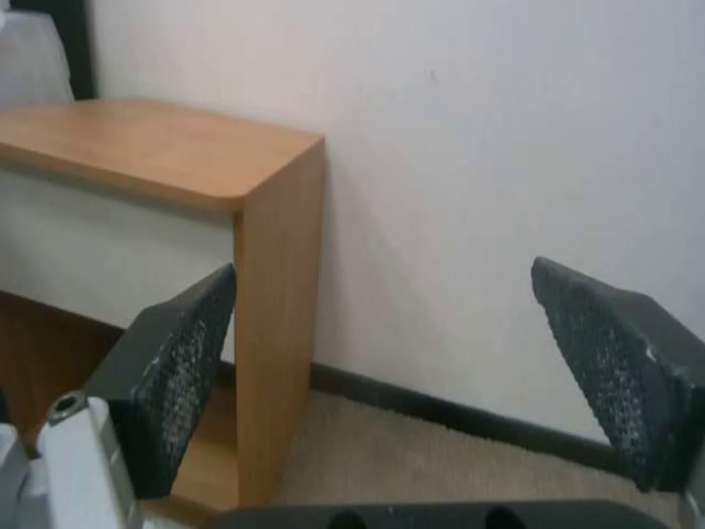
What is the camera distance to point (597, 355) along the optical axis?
0.306 feet

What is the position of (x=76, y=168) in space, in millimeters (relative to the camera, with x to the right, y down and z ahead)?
(-299, -78, 383)

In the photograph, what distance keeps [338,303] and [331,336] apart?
0.066 metres

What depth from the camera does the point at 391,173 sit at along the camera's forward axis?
0.666m

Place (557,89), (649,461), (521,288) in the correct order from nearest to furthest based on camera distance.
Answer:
(649,461)
(557,89)
(521,288)

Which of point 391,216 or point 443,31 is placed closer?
point 443,31

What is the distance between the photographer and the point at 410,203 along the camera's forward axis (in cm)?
67.8

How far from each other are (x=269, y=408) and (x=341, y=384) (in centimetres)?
29.0

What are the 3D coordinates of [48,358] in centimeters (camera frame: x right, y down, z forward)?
(-51.5, 11.9, 60.0)

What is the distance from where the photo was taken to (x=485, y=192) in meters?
0.646

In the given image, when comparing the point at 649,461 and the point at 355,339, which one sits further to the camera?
the point at 355,339

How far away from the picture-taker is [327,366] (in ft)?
2.725

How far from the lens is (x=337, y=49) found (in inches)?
24.30

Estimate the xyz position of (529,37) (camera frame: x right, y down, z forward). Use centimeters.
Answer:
(28.0, -27.0, 56.0)

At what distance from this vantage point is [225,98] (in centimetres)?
67.8

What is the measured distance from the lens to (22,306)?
1.780ft

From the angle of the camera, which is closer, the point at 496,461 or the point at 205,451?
the point at 205,451

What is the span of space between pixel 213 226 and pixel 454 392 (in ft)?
1.979

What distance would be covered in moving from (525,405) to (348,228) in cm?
47.8

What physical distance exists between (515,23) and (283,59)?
389 millimetres

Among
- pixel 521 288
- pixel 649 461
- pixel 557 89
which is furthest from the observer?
pixel 521 288

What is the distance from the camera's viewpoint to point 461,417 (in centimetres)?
79.5

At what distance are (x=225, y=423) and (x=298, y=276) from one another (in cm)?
26.1
